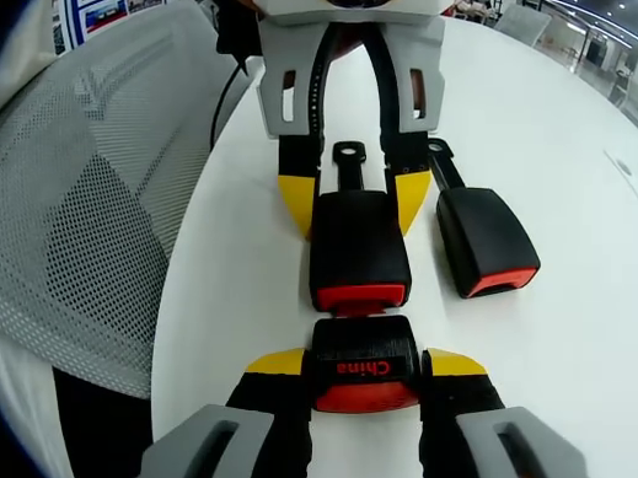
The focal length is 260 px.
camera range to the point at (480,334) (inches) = 4.9
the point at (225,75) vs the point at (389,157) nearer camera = point at (389,157)
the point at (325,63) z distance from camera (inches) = 4.3
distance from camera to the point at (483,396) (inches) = 2.4
